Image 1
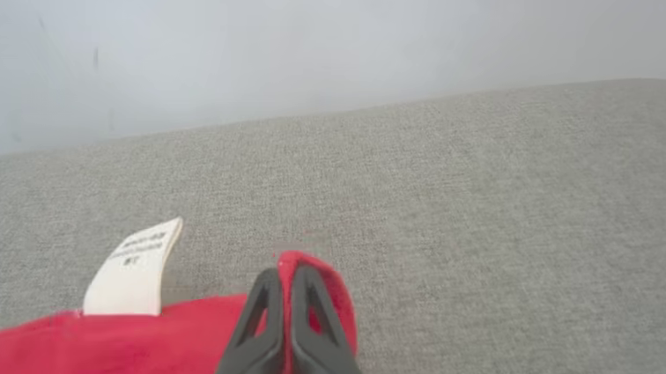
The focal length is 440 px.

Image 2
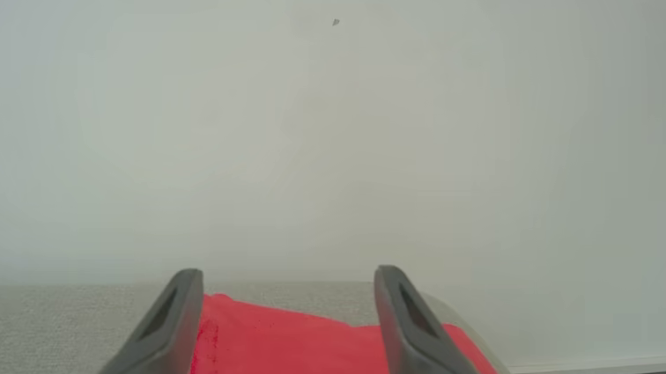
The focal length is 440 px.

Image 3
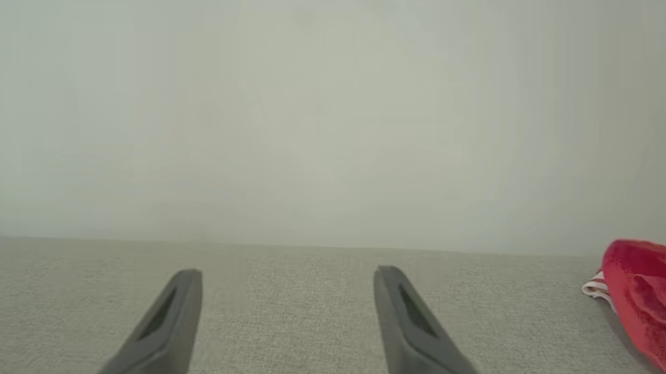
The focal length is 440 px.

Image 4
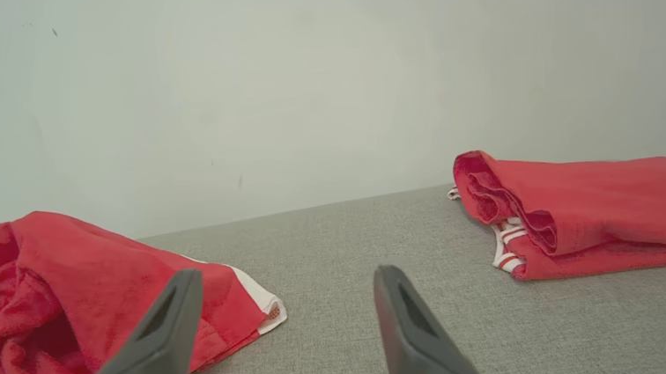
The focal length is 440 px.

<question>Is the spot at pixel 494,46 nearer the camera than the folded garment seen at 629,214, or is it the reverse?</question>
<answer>folded garment seen at 629,214</answer>
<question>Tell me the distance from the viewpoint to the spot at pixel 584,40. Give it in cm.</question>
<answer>59.7</answer>
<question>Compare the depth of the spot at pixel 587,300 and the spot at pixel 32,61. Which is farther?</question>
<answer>spot at pixel 32,61</answer>
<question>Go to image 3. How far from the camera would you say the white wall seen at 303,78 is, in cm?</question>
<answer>48.2</answer>
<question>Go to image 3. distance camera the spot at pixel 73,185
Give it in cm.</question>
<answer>55.9</answer>
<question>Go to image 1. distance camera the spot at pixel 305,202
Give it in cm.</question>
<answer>21.9</answer>
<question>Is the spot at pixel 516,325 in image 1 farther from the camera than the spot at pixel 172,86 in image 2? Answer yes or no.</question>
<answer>No.</answer>
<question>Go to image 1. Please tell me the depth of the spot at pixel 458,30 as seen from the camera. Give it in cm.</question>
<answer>40.6</answer>
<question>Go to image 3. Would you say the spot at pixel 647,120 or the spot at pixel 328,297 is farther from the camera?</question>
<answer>spot at pixel 647,120</answer>
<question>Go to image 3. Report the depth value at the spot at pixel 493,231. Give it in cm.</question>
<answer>50.1</answer>
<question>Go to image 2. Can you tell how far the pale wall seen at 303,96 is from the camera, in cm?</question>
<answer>43.7</answer>
